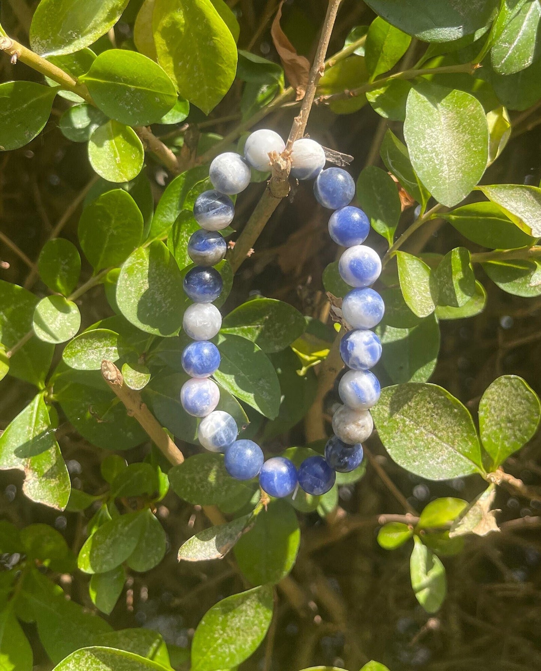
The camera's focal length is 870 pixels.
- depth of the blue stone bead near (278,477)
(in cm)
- approx. 19.6cm
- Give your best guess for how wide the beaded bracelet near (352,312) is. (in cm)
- approx. 4.4cm
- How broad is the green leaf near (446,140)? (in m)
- approx. 0.017m
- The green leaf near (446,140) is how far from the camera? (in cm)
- approx. 18.1cm
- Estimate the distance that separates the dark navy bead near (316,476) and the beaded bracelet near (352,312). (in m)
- approx. 0.039m
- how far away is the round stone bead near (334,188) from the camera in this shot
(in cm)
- approx. 19.0cm
